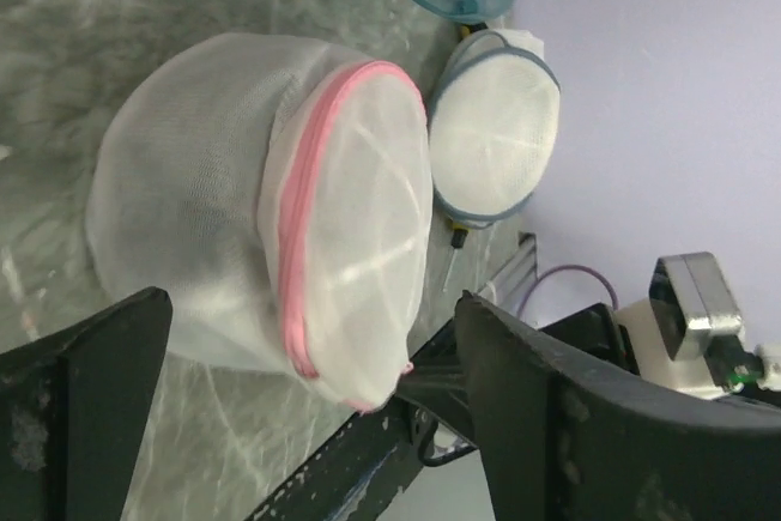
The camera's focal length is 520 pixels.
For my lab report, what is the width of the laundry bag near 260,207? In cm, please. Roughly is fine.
14 centimeters
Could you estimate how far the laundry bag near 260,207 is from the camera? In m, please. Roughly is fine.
0.18 meters
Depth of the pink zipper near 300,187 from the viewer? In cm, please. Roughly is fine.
17 centimeters
